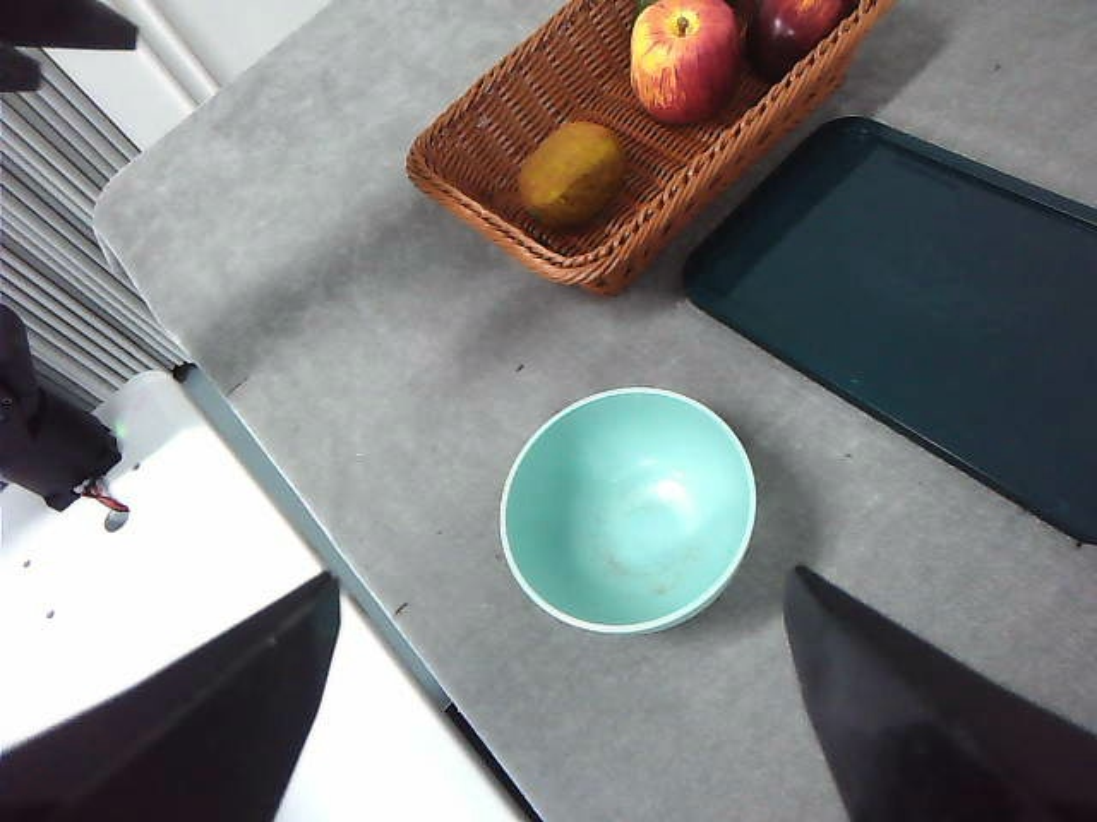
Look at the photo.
- will need to grip the yellowish fruit, how wide is it
Reply in plain English.
- It measures about 2.7 inches.
- How much distance separates the camera from the white ledge? Reply in plain English.
- Somewhere near 18.8 inches.
- Between the mint-green bowl @ [628, 509] and the flat dark teal tray @ [926, 291], what's the distance? Reply in plain English.
- Estimated: 7.8 inches.
